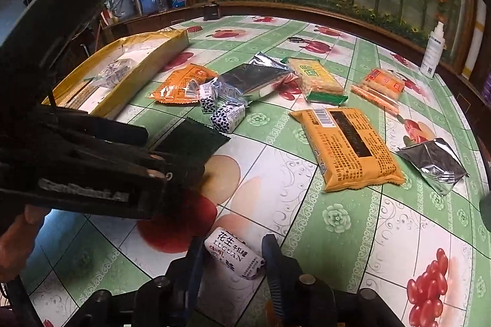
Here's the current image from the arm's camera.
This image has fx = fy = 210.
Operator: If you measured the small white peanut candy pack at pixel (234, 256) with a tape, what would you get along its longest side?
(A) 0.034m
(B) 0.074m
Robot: A
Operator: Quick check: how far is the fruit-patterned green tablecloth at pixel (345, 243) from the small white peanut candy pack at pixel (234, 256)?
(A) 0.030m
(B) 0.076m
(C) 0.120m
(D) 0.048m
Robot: B
